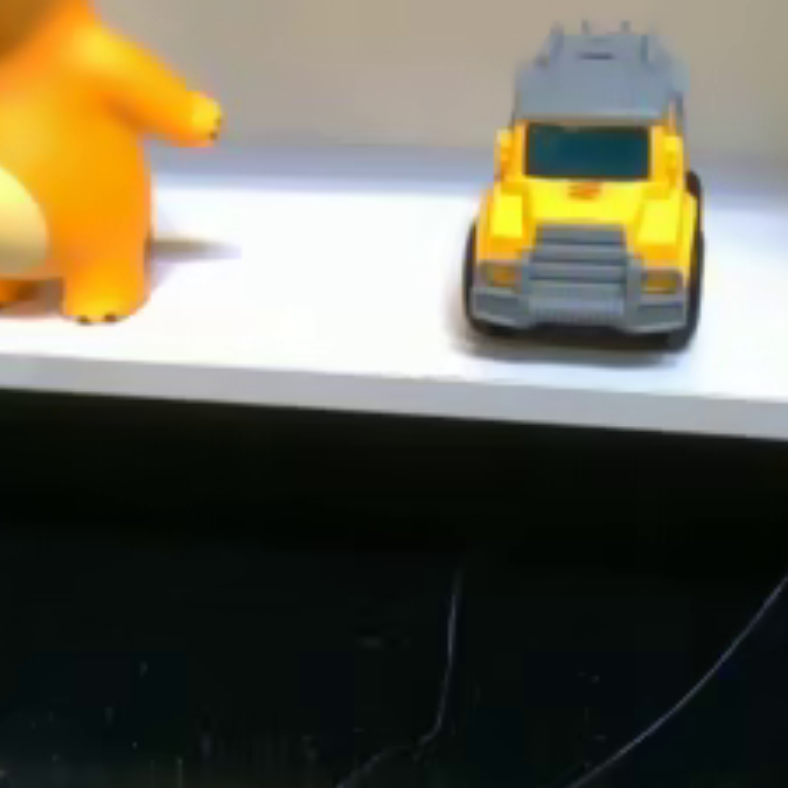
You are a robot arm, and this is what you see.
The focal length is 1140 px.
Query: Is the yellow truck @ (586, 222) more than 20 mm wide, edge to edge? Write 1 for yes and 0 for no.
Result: 1
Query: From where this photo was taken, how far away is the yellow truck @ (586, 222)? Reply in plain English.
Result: Measured from the camera, the yellow truck @ (586, 222) is 284 mm away.
